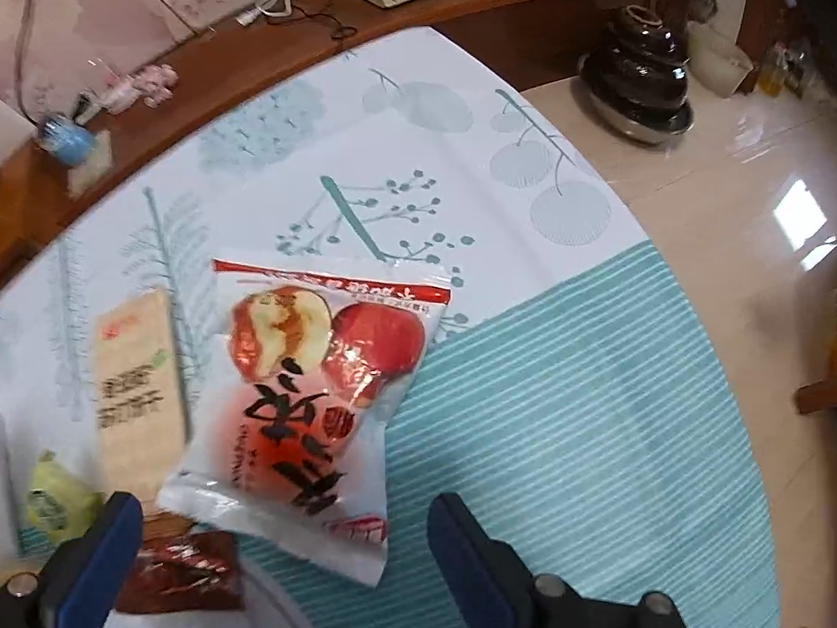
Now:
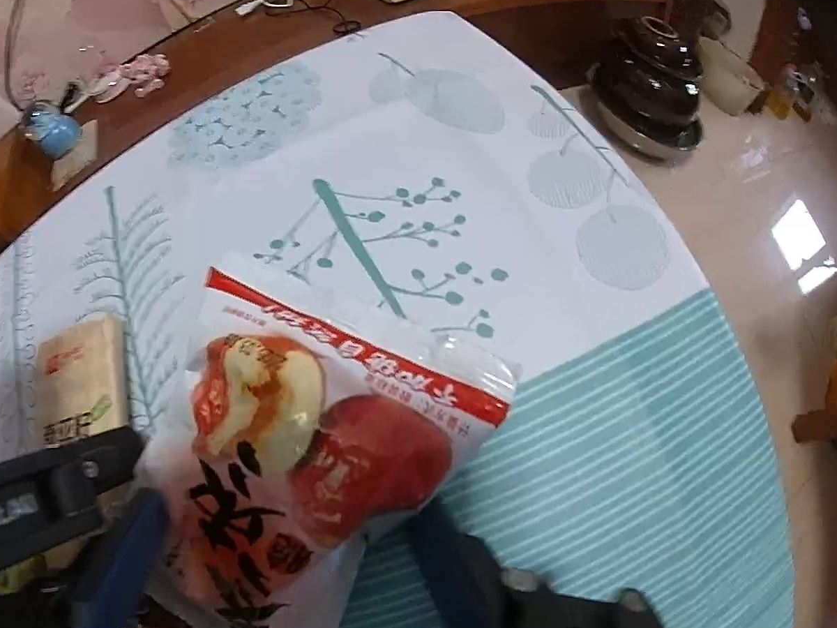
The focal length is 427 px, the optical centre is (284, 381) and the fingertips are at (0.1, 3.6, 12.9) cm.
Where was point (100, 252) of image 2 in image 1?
[145, 241]
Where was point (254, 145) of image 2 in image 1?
[271, 150]
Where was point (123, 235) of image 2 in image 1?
[165, 226]
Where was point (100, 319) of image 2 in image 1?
[151, 292]
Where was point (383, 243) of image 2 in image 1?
[378, 223]
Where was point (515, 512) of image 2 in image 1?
[488, 417]
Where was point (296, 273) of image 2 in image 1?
[310, 249]
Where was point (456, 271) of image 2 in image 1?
[433, 239]
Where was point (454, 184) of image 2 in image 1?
[431, 174]
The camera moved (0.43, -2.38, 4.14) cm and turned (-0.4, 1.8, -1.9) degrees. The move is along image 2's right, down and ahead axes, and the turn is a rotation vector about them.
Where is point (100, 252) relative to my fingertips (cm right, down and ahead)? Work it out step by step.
Same point in image 1: (145, 241)
Lens distortion: too large to triangulate
Depth ≈ 19.5 cm
Right of the camera ≈ -9.3 cm
Down from the camera ≈ -6.6 cm
From the fingertips = (right, down, depth) - fingertips = (-9.3, -6.6, 19.5) - (0.1, 3.6, 12.9) = (-9.4, -10.2, 6.6) cm
Between the fingers? no
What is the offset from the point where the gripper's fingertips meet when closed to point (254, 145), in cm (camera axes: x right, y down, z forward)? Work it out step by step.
Same point in image 1: (271, 150)
Lens distortion: too large to triangulate
Depth ≈ 17.6 cm
Right of the camera ≈ -1.4 cm
Down from the camera ≈ -10.9 cm
From the fingertips = (right, down, depth) - fingertips = (-1.4, -10.9, 17.6) - (0.1, 3.6, 12.9) = (-1.5, -14.5, 4.7) cm
Between the fingers? no
